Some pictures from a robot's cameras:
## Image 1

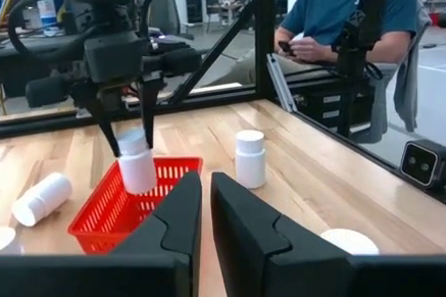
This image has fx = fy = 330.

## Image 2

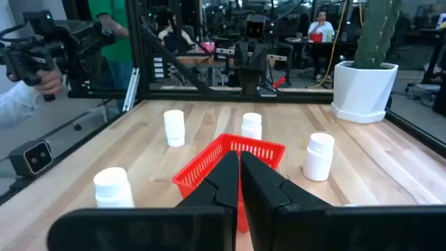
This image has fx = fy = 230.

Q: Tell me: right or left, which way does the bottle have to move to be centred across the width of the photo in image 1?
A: Right
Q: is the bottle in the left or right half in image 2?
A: Left
